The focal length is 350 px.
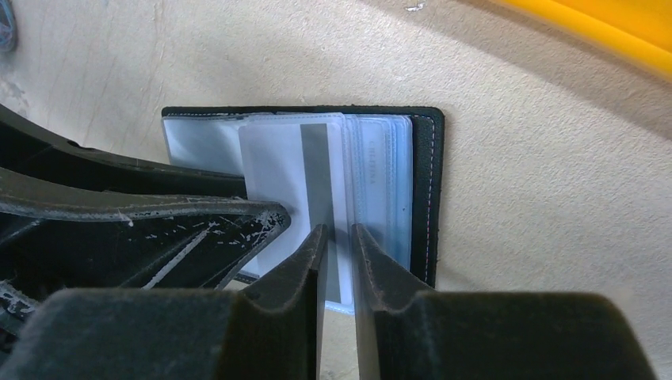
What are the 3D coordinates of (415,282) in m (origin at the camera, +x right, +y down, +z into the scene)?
(0.018, 0.021, 0.085)

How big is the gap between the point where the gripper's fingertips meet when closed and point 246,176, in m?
0.054

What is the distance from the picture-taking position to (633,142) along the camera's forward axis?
0.108 meters

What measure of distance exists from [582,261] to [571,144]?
44mm

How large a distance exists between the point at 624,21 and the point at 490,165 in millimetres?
61

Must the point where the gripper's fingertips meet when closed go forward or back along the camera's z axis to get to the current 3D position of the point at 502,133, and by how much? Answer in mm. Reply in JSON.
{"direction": "back", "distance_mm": 25}

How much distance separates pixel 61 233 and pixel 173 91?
0.115 meters

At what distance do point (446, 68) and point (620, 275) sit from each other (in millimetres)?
97

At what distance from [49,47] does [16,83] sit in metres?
0.068

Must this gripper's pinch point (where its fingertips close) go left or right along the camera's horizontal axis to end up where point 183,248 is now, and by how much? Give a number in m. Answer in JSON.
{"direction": "left", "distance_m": 0.058}

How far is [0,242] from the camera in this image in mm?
94

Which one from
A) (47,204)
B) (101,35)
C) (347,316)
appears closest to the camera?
(47,204)

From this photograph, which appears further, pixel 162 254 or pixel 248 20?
pixel 248 20

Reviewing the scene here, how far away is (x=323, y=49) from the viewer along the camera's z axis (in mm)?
147

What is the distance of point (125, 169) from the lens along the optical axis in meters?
0.141

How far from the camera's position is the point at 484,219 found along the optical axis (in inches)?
5.39

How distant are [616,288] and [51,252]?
0.191m

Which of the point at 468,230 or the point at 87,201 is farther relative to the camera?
the point at 468,230

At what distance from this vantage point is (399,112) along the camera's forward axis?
13.7 centimetres

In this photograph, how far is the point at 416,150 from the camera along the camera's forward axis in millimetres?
134

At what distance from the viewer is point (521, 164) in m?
0.125

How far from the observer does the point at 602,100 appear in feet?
0.356

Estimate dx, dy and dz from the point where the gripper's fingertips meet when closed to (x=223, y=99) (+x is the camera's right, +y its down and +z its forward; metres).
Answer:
(-0.061, -0.066, 0.030)

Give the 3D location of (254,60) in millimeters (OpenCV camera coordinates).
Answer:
(-42, -65, 164)

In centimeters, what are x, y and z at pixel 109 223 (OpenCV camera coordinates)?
(-7.7, 0.9, 11.3)

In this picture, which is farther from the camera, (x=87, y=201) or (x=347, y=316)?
(x=347, y=316)

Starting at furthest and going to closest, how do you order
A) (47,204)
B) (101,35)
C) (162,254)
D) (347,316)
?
(101,35) → (347,316) → (162,254) → (47,204)
